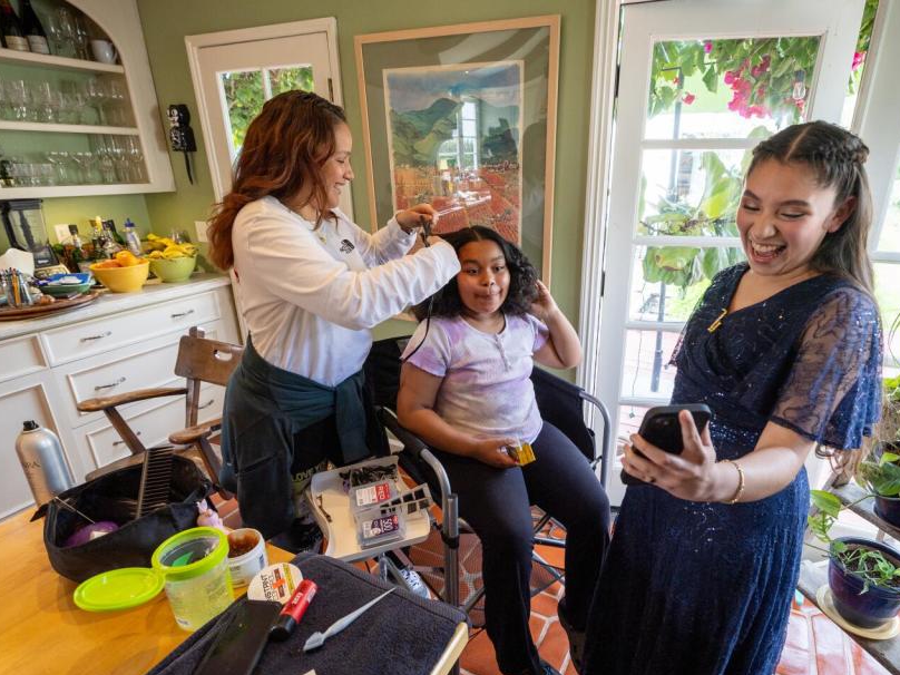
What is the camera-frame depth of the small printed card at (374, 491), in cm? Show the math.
Edge pixels: (352, 500), (397, 488)
Real size across the view ≈ 11.6 cm
Size in pixels = √((397 − 352)² + (500 − 488)²) = 47 px
Focal length ≈ 510 px
Distance from the camera = focal length × real size / size in pixels = 510 × 11.6 / 47 = 125.9 cm
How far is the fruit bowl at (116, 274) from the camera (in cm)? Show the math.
Edge pixels: (91, 270), (149, 268)
Real size across the view ≈ 29.0 cm
Size in pixels = √((149 − 91)² + (270 − 268)²) = 58 px
Distance from the camera = focal length × real size / size in pixels = 510 × 29.0 / 58 = 255.0 cm
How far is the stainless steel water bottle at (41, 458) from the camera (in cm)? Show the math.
Edge pixels: (27, 420), (57, 496)
Real size across the view ≈ 16.0 cm
Size in pixels = √((57 − 27)² + (496 − 420)²) = 82 px
Distance from the camera = focal length × real size / size in pixels = 510 × 16.0 / 82 = 99.5 cm
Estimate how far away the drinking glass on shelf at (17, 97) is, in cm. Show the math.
Edge pixels: (17, 79), (18, 120)
Real size across the view ≈ 19.7 cm
Size in pixels = √((18 − 17)² + (120 − 79)²) = 41 px
Distance from the camera = focal length × real size / size in pixels = 510 × 19.7 / 41 = 245.0 cm
